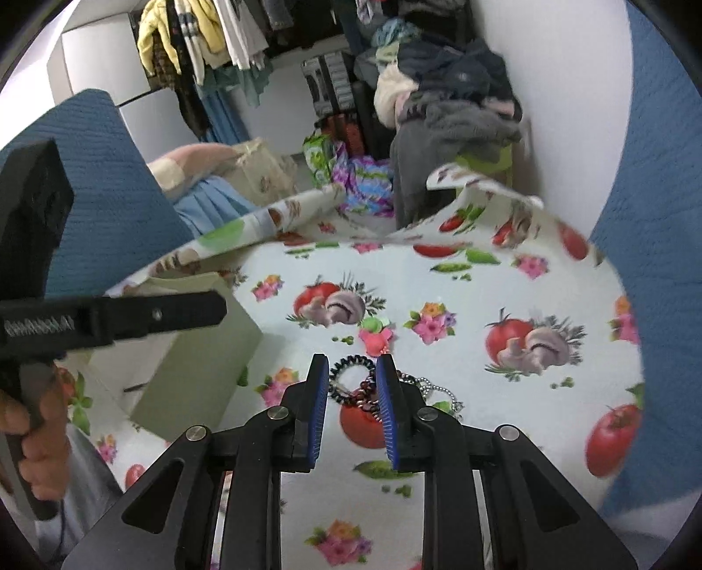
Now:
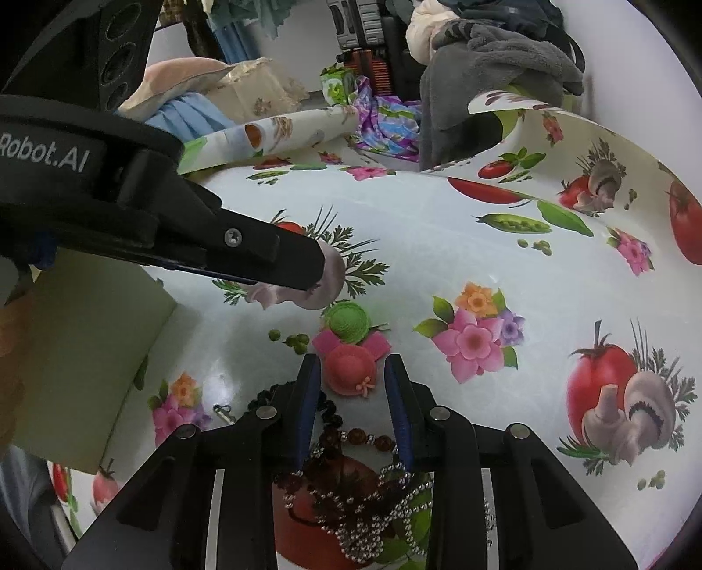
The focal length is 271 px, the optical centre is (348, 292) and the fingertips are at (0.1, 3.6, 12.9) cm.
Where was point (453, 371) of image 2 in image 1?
[423, 341]
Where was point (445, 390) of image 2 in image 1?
[420, 350]
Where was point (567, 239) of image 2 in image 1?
[482, 269]
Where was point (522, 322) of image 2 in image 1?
[455, 315]
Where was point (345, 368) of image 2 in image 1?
[374, 344]
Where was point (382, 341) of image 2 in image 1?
[389, 331]
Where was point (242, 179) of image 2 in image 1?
[281, 254]
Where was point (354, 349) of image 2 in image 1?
[377, 336]
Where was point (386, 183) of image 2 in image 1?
[378, 254]
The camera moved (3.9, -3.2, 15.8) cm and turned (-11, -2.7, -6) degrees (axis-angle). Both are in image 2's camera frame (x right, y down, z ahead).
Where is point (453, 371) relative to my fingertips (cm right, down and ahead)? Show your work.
Match in image 1: (423, 341)
Lens distortion: small
Without the rotation = (423, 341) rotated by (11, 2.7, 6) degrees = (433, 297)
Disparity in y = 297 - 371 = -74 px
Pixels from centre = 297 - 292 = 5 px
Depth = (focal length * move down - pixels from centre * move ahead) / disparity = (271 * (-3.2) - 5 * 15.8) / (-74) = (-867.2 - 79) / (-74) = -946.2 / (-74) = 12.8 cm
Right of the camera ~ 5.4 cm
Down from the camera ~ 4.1 cm
From the fingertips = (right, down, depth) - fingertips = (5.4, 4.1, 12.8) - (0.1, 3.6, 12.9) = (5.3, 0.5, -0.1) cm
Between the fingers? no
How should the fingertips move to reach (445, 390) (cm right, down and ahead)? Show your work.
Match in image 1: (420, 350)
Lens distortion: small
Without the rotation = (420, 350) rotated by (11, 2.7, 6) degrees = (428, 305)
Disparity in y = 305 - 390 = -85 px
Pixels from centre = 305 - 292 = 13 px
Depth = (focal length * move down - pixels from centre * move ahead) / disparity = (271 * (-3.2) - 13 * 15.8) / (-85) = (-867.2 - 205.4) / (-85) = -1072.6 / (-85) = 12.6 cm
Right of the camera ~ 5.0 cm
Down from the camera ~ 5.0 cm
From the fingertips = (right, down, depth) - fingertips = (5.0, 5.0, 12.6) - (0.1, 3.6, 12.9) = (4.9, 1.4, -0.3) cm
Between the fingers? maybe
